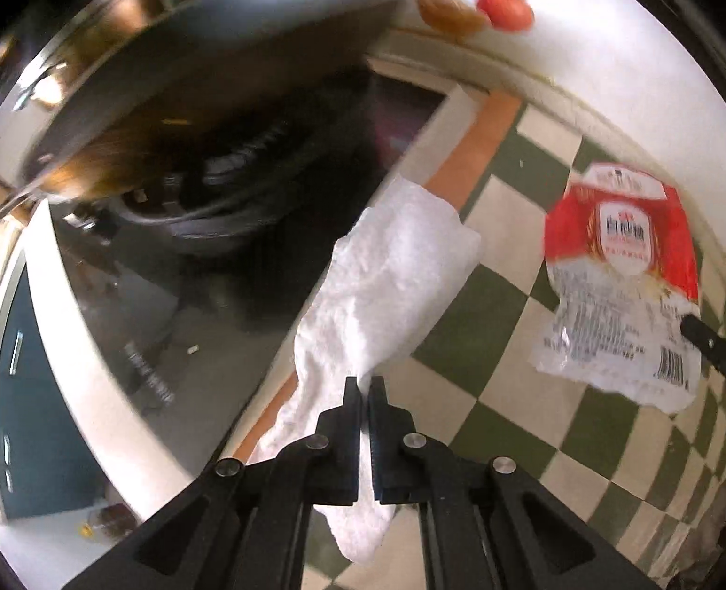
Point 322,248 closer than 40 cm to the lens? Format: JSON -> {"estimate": true}
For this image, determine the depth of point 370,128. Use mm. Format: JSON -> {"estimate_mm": 213}
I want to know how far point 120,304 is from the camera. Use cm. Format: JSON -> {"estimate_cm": 18.8}
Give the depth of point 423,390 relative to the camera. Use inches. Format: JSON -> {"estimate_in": 6.1}
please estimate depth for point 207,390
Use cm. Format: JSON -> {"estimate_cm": 16.2}
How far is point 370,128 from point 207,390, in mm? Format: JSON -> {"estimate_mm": 237}
